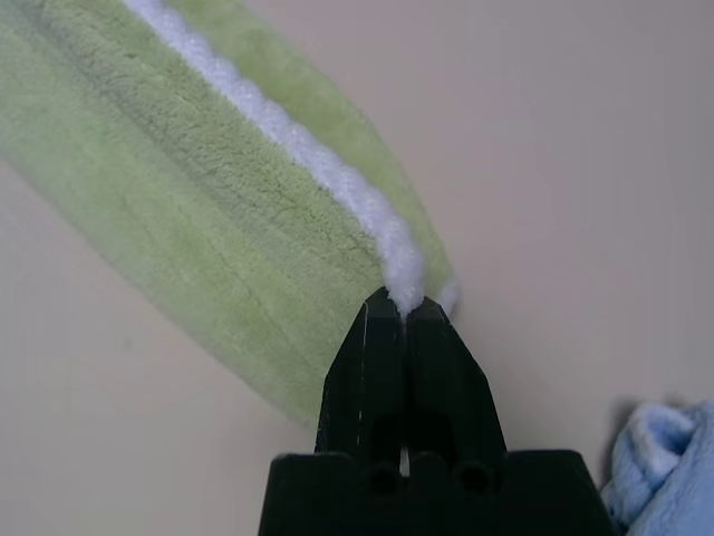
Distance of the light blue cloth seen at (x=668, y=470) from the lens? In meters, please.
0.162 meters
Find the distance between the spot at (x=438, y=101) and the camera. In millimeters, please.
234 millimeters
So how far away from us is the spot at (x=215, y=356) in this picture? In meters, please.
0.171 meters
